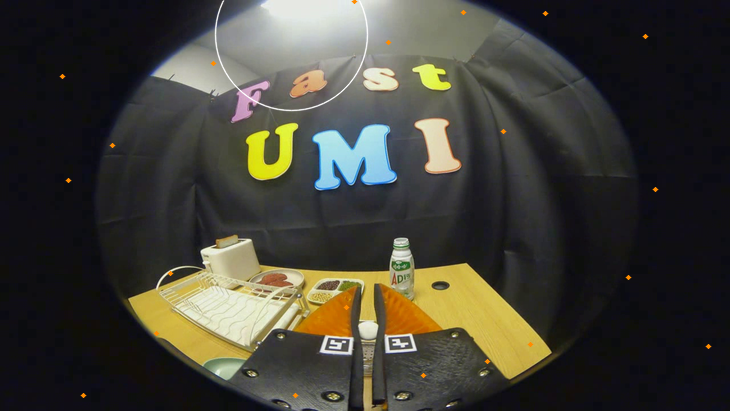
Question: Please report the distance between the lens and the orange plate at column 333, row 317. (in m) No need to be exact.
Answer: 0.09 m

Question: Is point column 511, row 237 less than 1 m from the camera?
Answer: Yep

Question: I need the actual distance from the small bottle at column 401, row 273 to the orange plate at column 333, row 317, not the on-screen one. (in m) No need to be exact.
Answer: 0.34 m

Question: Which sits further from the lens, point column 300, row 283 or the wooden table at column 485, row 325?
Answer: Point column 300, row 283

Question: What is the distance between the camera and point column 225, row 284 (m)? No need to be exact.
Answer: 0.42 m

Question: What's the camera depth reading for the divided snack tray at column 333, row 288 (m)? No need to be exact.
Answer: 0.50 m

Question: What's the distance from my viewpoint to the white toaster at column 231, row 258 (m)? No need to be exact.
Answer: 0.48 m

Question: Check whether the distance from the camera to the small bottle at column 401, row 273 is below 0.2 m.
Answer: Nope

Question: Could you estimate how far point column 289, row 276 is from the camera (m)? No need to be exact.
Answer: 0.59 m

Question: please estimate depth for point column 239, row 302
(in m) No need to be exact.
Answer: 0.37 m

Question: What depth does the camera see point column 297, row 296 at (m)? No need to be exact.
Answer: 0.36 m

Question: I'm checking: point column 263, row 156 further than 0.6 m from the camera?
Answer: Yep

